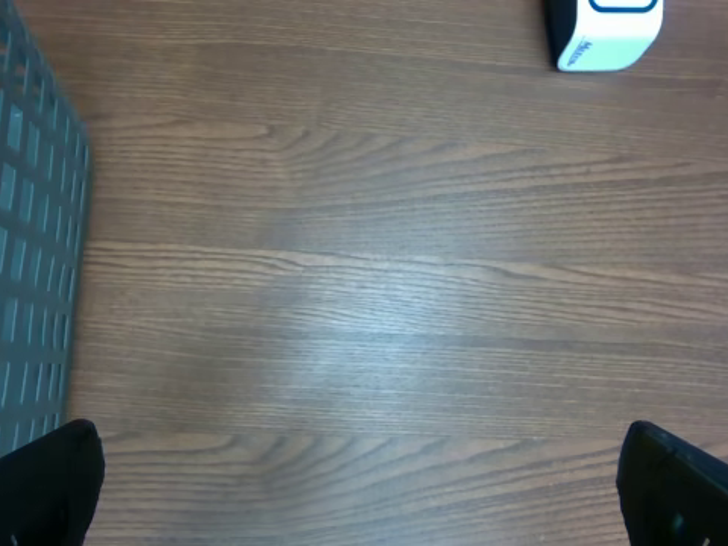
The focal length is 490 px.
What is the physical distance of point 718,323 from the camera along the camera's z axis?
48.9 cm

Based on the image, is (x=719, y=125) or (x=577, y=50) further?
(x=719, y=125)

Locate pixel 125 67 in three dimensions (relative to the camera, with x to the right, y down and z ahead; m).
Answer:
(-0.228, -0.196, 0.463)

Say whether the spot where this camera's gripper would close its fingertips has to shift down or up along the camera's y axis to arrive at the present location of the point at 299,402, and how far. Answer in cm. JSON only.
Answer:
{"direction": "down", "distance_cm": 7.8}

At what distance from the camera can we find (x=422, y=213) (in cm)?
47.2

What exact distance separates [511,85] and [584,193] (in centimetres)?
13.4

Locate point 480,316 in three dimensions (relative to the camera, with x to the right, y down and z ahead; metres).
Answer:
(0.107, 0.040, 0.459)

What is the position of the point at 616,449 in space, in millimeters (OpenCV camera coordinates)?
(230, 161, 451)

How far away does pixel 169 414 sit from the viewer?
1.336 ft

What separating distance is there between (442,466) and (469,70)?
0.39 metres

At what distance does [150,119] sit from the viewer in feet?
1.50

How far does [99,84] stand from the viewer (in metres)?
0.46

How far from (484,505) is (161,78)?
1.611 ft

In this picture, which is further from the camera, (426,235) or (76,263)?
(426,235)

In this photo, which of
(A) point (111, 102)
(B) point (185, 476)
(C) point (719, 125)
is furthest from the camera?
(C) point (719, 125)

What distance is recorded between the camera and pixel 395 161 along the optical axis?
1.571 feet

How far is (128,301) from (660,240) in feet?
1.68

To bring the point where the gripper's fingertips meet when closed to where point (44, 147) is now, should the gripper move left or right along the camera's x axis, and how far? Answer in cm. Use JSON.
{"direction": "left", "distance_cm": 21.3}

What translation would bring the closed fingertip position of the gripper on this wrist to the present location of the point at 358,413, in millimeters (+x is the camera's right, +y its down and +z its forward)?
(-2, 88, 333)

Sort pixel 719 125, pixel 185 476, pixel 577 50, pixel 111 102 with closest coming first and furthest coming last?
1. pixel 185 476
2. pixel 111 102
3. pixel 577 50
4. pixel 719 125

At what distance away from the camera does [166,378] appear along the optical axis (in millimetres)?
413

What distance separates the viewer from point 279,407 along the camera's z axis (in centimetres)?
42.0

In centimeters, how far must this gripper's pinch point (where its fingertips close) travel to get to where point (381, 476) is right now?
35.4

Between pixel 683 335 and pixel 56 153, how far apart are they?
568 mm

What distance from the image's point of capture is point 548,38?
531 millimetres

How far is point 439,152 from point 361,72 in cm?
11.3

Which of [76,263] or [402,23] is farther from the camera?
[402,23]
